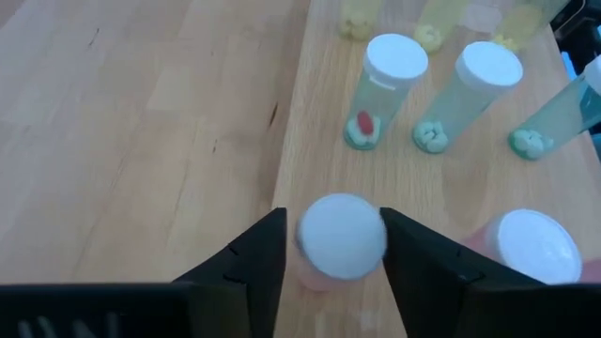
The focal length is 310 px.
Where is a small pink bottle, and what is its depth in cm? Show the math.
Pixel: (341, 229)
Opposite edges: (297, 242), (385, 242)
Size in the image = 385 - 297 = 88 px
True size ~ 2.7 cm
Distance = focal length * true size / size in the image = 310 * 2.7 / 88 = 9.5 cm
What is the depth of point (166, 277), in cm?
18.2
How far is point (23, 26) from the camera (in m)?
0.259
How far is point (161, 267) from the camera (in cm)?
18.4
